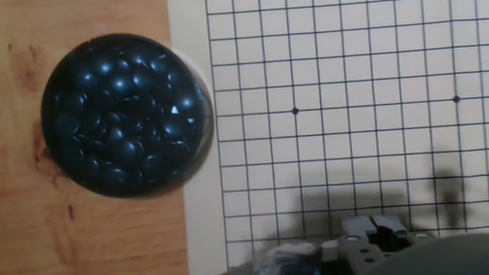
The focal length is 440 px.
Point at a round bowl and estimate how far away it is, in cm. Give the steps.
Pixel: (124, 115)
Opposite edges: (62, 58), (184, 174)
Size in the image = √((184 - 62)² + (174 - 58)²) = 168 px
Physical size ≈ 13.3 cm
Depth = focal length × physical size / size in the image = 440 × 13.3 / 168 = 34.8 cm
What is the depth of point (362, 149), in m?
0.39
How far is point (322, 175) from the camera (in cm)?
39.3
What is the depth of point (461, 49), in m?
0.39
